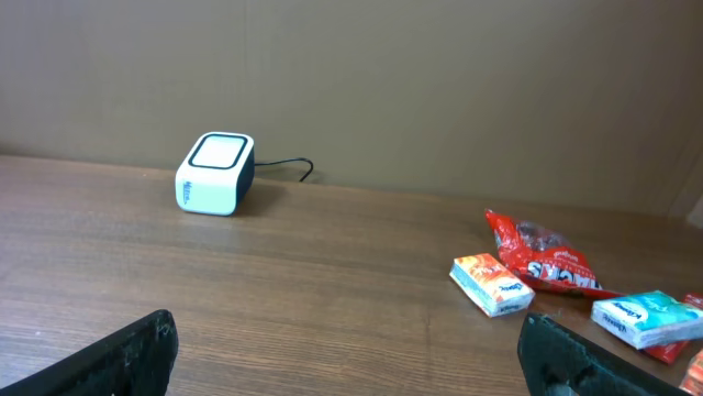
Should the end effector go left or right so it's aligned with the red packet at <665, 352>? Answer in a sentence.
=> The lateral correction needed for the red packet at <665, 352> is to the right.
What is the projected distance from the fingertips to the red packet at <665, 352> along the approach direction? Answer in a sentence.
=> The gripper's remaining advance to be level with the red packet at <665, 352> is 17.0 cm.
